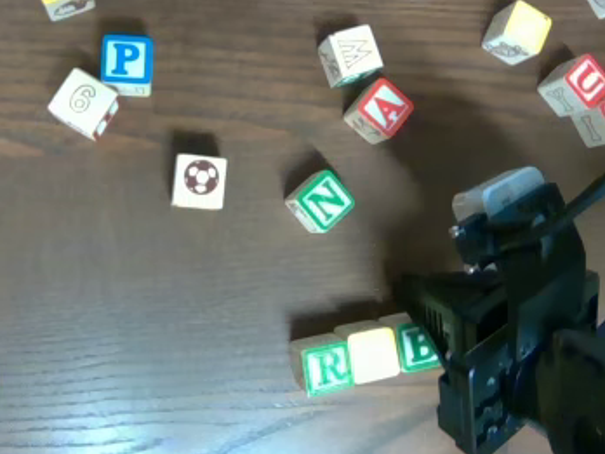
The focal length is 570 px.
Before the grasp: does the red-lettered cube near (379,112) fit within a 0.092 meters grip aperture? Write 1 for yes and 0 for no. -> 1
